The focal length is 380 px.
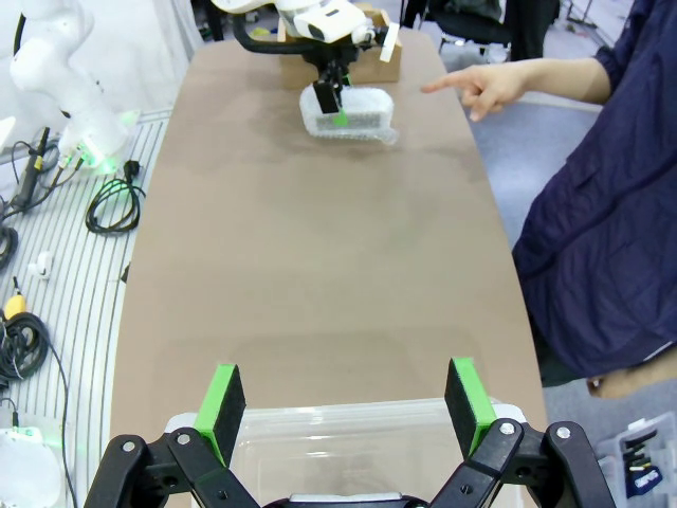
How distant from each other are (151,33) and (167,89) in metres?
0.363

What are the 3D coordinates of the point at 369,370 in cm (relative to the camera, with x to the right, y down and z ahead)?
(3.9, 13.8, 47.9)

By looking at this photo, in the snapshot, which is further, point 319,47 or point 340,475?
point 319,47

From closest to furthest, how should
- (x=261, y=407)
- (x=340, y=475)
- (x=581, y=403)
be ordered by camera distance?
1. (x=340, y=475)
2. (x=261, y=407)
3. (x=581, y=403)

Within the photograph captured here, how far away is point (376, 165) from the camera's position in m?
0.637

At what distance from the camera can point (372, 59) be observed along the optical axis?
27.11 inches

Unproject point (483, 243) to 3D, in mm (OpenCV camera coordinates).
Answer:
(221, -28, 562)

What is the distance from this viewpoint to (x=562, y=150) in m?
1.896

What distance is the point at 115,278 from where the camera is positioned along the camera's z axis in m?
0.694

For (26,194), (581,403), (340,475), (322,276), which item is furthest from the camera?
(581,403)

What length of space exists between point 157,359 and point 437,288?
0.407 m

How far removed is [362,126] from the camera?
631 mm

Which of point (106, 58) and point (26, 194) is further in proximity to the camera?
point (106, 58)

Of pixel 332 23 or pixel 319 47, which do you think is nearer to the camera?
pixel 332 23

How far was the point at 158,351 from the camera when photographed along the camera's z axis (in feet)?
1.617

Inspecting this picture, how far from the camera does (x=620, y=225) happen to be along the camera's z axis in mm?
437

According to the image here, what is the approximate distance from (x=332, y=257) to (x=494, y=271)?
9.47 inches

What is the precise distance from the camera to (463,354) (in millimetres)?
486

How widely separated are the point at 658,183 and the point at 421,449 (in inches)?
17.93

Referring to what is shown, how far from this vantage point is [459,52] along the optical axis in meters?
2.355

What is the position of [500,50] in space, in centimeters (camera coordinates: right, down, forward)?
(119.0, -156.0, 236.8)

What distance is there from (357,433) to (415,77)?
69.7 centimetres

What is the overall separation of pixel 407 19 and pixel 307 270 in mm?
2255
